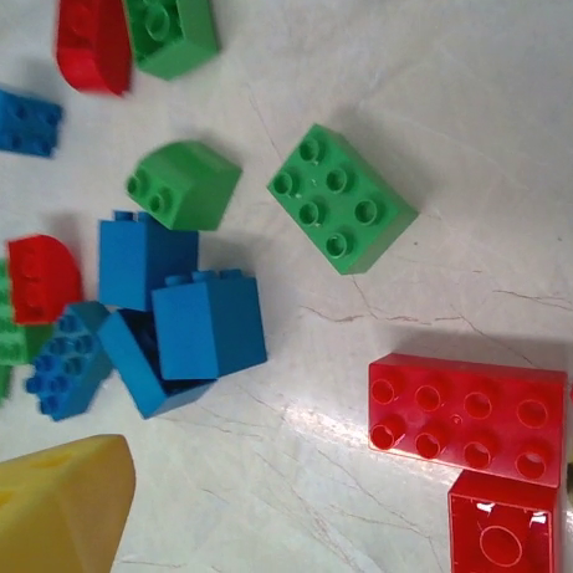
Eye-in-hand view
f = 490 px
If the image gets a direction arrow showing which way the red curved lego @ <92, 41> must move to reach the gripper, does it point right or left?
Right
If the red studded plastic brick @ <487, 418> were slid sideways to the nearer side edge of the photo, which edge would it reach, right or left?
Right
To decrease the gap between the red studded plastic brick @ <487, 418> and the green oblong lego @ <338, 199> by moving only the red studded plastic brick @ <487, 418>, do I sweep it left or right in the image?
Left
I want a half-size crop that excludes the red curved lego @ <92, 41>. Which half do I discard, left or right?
Left
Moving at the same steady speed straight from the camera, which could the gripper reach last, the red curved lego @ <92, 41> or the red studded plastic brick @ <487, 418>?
The red curved lego
